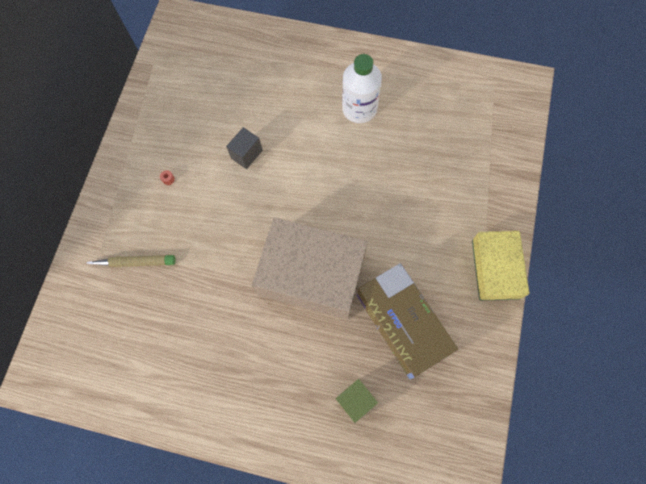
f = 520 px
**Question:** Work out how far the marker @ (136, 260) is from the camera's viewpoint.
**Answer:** 81.1 centimetres

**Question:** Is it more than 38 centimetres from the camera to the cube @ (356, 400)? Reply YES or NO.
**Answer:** YES

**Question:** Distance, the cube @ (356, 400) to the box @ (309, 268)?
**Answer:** 19.4 centimetres

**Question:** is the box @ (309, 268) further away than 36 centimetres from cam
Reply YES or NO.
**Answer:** YES

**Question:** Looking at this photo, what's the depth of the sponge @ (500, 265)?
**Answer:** 77.5 centimetres

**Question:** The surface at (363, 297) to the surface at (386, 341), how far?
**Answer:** 8.1 centimetres

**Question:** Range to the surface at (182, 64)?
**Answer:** 93.8 centimetres

